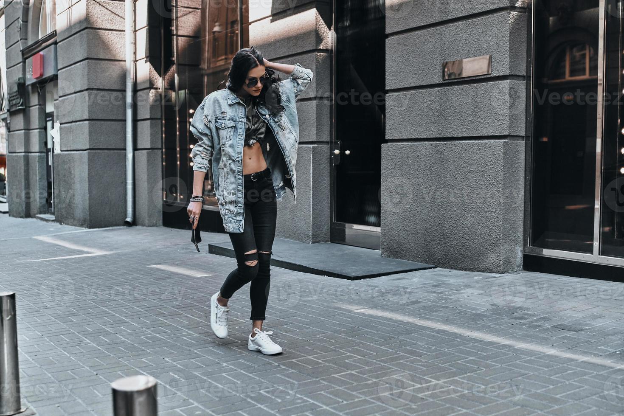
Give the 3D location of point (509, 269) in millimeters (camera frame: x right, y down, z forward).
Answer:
(2138, 664, 7340)

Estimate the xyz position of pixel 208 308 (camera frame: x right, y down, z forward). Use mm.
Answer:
(-927, 896, 6055)

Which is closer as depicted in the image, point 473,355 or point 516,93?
point 473,355

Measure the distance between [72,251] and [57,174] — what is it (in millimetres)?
5689

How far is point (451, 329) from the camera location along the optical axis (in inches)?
202

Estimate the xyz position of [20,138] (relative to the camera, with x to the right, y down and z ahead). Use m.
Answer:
(-7.91, -1.90, 18.41)

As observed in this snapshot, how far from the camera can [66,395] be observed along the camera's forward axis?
3775 millimetres

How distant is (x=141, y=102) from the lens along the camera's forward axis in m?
14.1

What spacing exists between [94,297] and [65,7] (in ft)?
34.2

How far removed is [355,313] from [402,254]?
8.87ft

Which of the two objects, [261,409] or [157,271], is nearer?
[261,409]

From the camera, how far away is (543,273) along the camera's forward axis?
7.30 m

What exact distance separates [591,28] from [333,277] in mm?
3703

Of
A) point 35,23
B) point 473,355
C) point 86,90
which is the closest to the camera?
point 473,355

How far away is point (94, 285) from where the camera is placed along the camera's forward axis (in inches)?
289

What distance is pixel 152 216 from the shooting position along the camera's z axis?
14000mm

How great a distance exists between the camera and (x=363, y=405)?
3551 millimetres

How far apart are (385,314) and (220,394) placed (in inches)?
86.9

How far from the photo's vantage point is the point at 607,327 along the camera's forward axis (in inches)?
200

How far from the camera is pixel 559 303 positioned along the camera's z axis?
5.91 meters

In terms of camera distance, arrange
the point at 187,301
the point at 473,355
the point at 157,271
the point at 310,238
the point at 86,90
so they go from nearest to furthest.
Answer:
the point at 473,355 < the point at 187,301 < the point at 157,271 < the point at 310,238 < the point at 86,90

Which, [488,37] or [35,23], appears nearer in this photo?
[488,37]

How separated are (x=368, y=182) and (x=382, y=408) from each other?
6.01m
